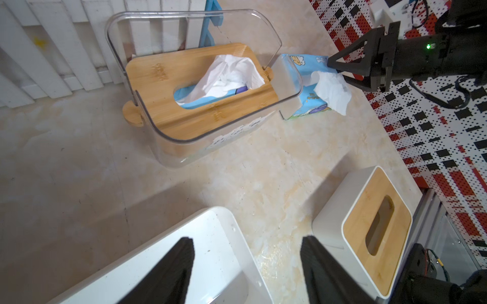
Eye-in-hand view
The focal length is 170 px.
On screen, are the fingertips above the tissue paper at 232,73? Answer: No
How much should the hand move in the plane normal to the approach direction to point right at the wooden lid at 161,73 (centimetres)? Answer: 9.1 cm to the left and 7.4 cm up
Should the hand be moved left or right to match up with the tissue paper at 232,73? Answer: Left
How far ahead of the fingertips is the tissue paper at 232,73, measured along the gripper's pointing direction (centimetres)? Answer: 15.0 cm
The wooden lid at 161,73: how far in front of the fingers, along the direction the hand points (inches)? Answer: 5.4 in
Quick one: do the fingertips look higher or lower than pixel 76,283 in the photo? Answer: Higher
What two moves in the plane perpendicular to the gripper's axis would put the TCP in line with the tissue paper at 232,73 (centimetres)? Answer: 1.6 cm to the left and 7.3 cm up
